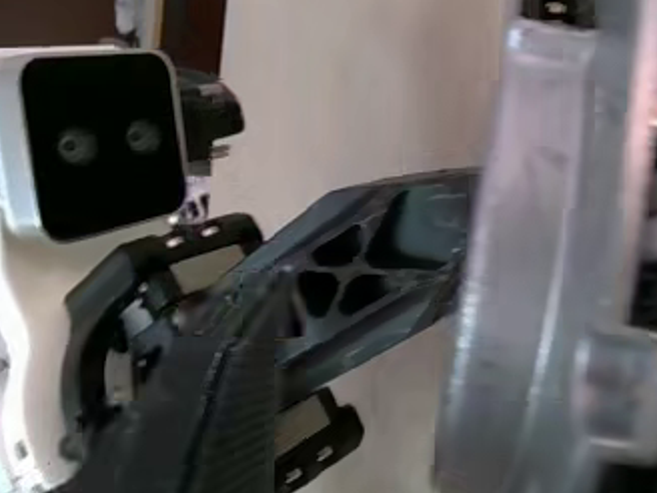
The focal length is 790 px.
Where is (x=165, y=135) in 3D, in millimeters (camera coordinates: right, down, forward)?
(-36, -26, 183)

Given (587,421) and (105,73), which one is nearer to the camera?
(587,421)

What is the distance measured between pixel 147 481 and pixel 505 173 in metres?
0.04

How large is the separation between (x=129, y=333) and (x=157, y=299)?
0.040 ft

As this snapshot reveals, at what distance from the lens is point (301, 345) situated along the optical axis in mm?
138

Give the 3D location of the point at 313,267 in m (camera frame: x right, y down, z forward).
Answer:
(-0.002, 0.003, 0.132)

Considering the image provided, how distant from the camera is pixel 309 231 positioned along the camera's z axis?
13.2 cm

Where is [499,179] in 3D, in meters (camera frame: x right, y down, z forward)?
(0.014, -0.006, 0.065)

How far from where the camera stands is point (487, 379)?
2.64 inches

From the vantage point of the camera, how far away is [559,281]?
6.4 centimetres

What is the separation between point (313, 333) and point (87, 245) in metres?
0.06

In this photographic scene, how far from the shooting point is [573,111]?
65mm

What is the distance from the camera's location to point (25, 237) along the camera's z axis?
16.6 cm

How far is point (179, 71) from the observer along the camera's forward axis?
197 millimetres

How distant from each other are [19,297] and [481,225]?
0.401ft

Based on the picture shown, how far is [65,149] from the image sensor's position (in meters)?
0.17

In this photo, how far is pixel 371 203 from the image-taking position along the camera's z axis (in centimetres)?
12.9
